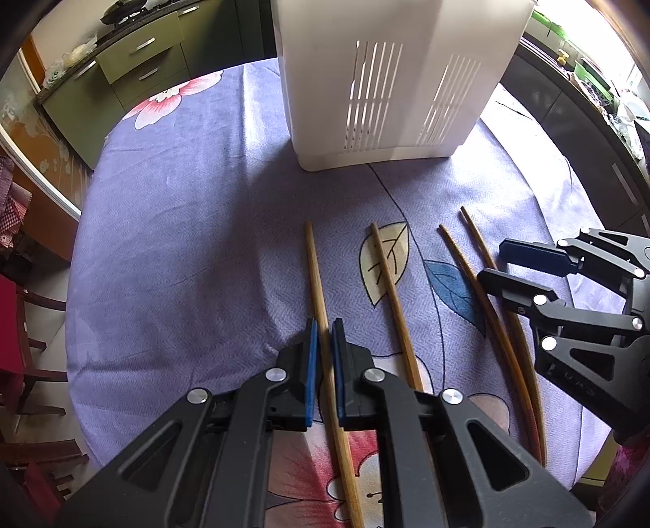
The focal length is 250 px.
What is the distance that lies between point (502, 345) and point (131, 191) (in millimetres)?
311

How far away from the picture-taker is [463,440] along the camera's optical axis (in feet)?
0.16

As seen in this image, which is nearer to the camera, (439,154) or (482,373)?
(482,373)

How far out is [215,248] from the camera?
0.479 ft

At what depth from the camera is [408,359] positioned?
0.403ft

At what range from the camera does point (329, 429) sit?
111 millimetres

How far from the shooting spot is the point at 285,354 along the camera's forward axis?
3.82 inches

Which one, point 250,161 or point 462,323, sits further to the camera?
point 250,161

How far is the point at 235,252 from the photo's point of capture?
145mm

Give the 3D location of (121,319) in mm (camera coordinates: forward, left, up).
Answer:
(128, 138, -37)

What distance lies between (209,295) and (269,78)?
0.794 feet

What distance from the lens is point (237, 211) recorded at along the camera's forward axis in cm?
15.5

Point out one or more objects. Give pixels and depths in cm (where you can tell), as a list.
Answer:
- purple flowered tablecloth (183, 244): 14.7 cm
- white slotted utensil holder (366, 81): 10.1 cm
- dark counter (589, 122)

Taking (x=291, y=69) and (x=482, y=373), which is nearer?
(x=291, y=69)

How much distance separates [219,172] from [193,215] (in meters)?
0.04

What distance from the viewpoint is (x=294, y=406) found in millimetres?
71

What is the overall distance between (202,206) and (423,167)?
0.17m

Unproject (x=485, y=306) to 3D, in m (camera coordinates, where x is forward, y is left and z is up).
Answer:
(0.135, -0.104, -0.026)
